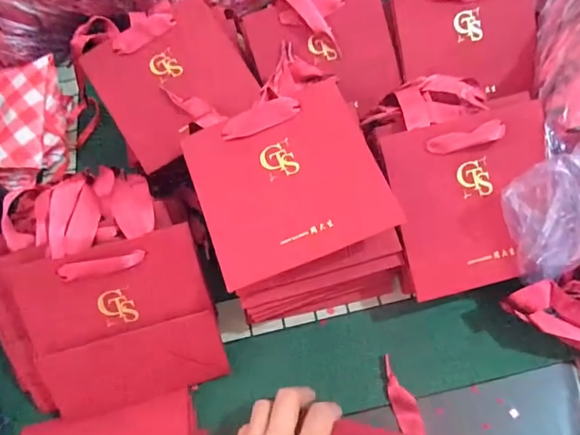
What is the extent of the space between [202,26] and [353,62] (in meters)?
0.16

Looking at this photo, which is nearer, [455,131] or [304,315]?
[455,131]

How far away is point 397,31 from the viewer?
0.44 m

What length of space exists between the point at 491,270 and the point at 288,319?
0.604 feet

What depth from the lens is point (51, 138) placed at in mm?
502

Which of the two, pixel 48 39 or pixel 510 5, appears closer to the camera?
pixel 510 5

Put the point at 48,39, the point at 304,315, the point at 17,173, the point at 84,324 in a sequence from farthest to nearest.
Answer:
the point at 48,39, the point at 17,173, the point at 304,315, the point at 84,324

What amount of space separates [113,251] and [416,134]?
0.861ft

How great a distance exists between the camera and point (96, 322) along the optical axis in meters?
0.35

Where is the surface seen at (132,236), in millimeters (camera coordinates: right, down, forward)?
(-125, 15, 345)

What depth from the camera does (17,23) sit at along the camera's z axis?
1.689ft

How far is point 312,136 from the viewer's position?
353 mm

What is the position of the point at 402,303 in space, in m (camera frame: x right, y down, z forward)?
(0.106, 0.081, 0.410)

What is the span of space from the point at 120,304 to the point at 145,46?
257 mm

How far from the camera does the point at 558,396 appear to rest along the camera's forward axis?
36.2cm

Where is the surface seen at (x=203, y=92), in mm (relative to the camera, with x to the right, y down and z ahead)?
(-84, -121, 422)

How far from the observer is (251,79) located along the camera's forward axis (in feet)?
1.42

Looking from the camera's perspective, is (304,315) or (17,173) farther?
(17,173)

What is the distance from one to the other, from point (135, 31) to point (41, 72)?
0.503 ft

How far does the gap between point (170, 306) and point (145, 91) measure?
0.711ft

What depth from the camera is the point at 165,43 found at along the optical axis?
1.436ft

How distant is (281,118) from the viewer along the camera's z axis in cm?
35.9

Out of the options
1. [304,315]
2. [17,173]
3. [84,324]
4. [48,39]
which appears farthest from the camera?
[48,39]
